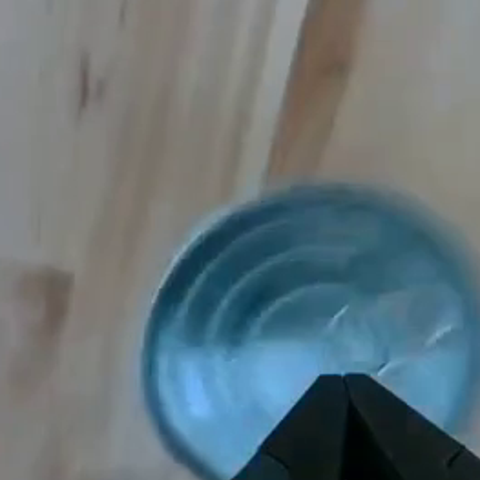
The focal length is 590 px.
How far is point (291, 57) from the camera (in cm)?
15.6
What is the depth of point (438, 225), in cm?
17.4
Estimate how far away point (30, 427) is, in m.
0.171
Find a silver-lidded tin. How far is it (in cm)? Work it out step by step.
Pixel: (320, 285)
Endpoints: (143, 362), (477, 282)
Span in the image = sqrt((477 - 143)**2 + (362 - 282)**2) = 343 px
True span ~ 10.3 cm
Distance = focal length * true span / span in the image = 590 * 10.3 / 343 = 17.7 cm
